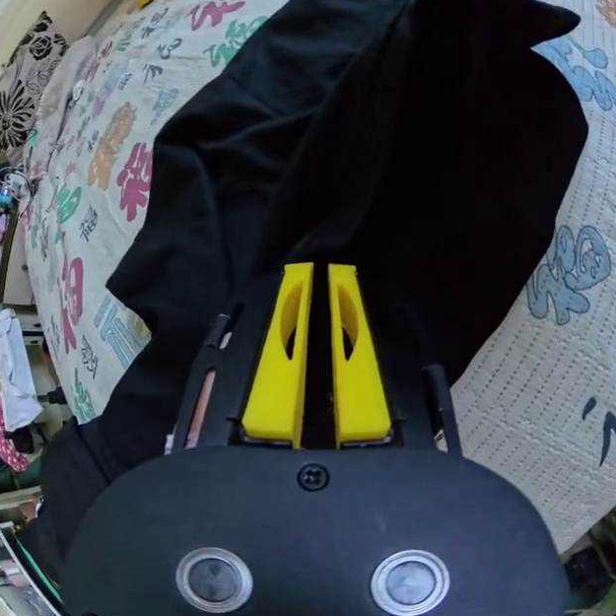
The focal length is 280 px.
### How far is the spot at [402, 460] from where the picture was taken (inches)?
approximately 2.1 inches

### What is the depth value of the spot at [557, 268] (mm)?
approximately 156 millimetres

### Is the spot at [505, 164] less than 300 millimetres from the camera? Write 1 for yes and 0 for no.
1

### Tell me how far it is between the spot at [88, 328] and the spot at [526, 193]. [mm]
approximately 627 millimetres

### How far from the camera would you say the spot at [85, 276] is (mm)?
approximately 414 millimetres

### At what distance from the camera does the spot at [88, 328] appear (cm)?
approximately 40.9 centimetres

